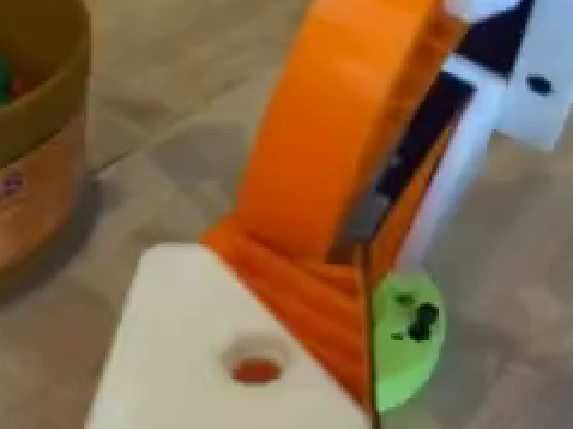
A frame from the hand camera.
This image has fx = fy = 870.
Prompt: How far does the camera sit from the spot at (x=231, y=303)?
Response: 122 millimeters

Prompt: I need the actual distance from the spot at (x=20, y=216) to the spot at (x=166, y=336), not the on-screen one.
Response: 236 millimeters

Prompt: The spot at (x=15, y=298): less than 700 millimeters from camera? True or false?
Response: true

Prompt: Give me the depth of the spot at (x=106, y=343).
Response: 355 millimeters

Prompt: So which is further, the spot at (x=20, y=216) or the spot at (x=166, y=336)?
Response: the spot at (x=20, y=216)

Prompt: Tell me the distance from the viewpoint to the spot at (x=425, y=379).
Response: 341 millimeters

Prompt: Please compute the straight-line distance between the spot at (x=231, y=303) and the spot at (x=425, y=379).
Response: 233 millimeters

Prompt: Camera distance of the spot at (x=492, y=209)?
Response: 435 millimeters

